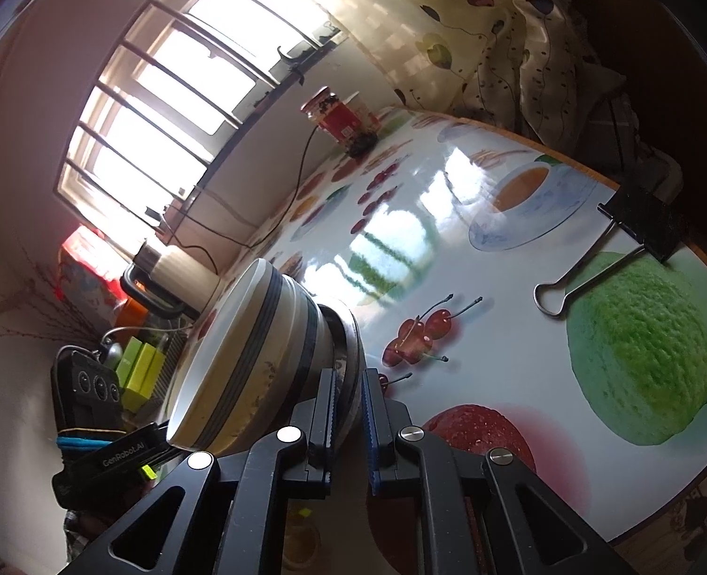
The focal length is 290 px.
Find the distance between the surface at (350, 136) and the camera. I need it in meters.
Roughly 0.447 meters
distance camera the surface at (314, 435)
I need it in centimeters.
Roughly 7.9 centimeters
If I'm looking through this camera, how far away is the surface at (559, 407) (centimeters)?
Roughly 8.4 centimeters
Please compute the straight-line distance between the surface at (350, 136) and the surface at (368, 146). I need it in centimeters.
Roughly 3.5 centimeters
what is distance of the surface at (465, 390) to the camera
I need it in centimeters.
Roughly 12.1 centimeters
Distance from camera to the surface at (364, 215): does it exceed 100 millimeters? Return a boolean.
True
